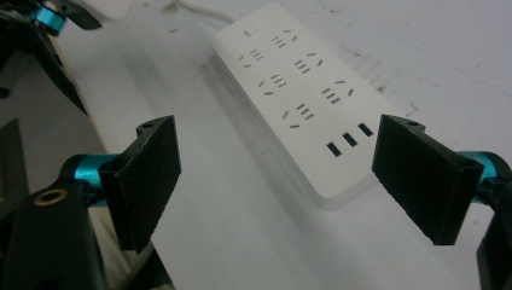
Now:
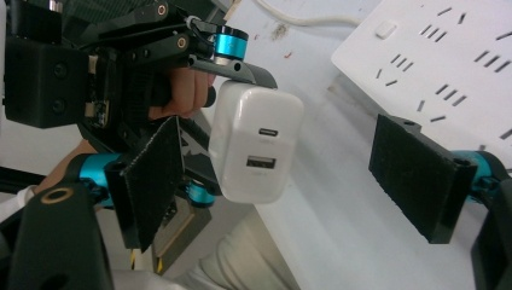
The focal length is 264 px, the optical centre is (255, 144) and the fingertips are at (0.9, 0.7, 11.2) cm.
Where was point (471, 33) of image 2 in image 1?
[297, 48]
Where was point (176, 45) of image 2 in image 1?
out of view
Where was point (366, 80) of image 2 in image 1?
[231, 60]
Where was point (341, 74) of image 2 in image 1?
[214, 56]
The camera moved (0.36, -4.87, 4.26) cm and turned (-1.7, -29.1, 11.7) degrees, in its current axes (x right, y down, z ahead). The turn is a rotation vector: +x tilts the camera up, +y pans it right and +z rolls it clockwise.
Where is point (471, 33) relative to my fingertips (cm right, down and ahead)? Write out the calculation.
In image 1: (297, 48)
Lens distortion: small
Without the rotation = (297, 48) rotated by (1.7, 29.1, -11.7) degrees = (433, -8)
Disparity in y = -8 - 33 = -41 px
Pixels from centre = -8 - 144 = -152 px
Depth = (focal length · move down - pixels from centre · move ahead) / disparity = (264 · (-4.87) - (-152) · 4.26) / (-41) = (-1285.68 - (-647.52)) / (-41) = -638.16 / (-41) = 15.6 cm
Right of the camera ≈ 12.9 cm
Down from the camera ≈ -6.7 cm
Offset = (right, down, depth) - fingertips = (12.9, -6.7, 15.6) - (0.9, 0.7, 11.2) = (12.0, -7.4, 4.4) cm
Is that point where the fingertips would close? no
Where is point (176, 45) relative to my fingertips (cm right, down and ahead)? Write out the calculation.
In image 1: out of view, so can't triangulate
Depth ≈ 13.4 cm
Right of the camera = (x - centre x) · depth / focal length = (176 - 255) · 13.4 / 264 = -4.0 cm
Down from the camera = (y - centre y) · depth / focal length = (45 - 144) · 13.4 / 264 = -5.0 cm
Offset = (right, down, depth) - fingertips = (-4.0, -5.0, 13.4) - (0.9, 0.7, 11.2) = (-4.9, -5.7, 2.2) cm
Is that point where the fingertips would close? no
